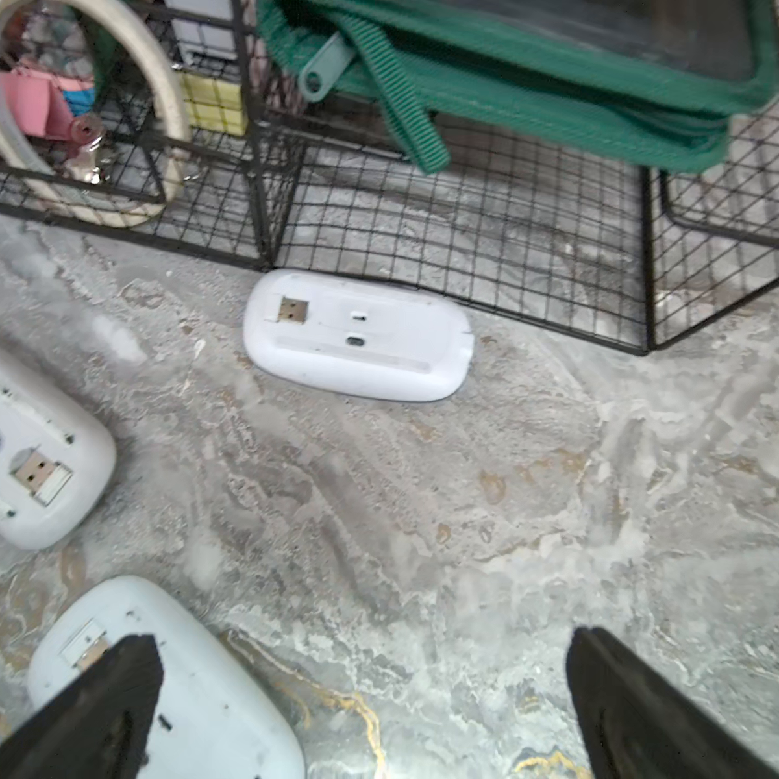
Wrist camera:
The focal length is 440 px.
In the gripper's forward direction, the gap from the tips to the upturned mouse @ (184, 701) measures three centimetres.
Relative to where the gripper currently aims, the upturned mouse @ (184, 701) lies six centimetres to the left and seven centimetres down.
